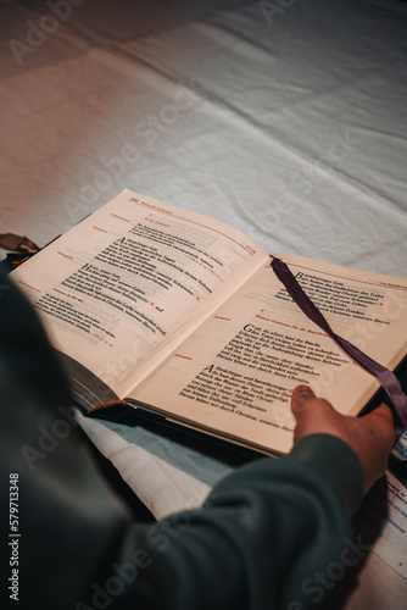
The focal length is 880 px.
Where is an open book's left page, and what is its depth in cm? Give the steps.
Pixel: (132, 288)
Opposite edges: (51, 337), (237, 229)
Size in the image = √((237 − 51)² + (337 − 229)²) = 215 px
True size ≈ 17.5 cm
Depth = focal length × true size ÷ size in the image = 880 × 17.5 ÷ 215 = 71.6 cm
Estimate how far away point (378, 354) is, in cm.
63.7
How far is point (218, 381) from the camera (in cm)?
64.7
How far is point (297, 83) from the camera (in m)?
1.044
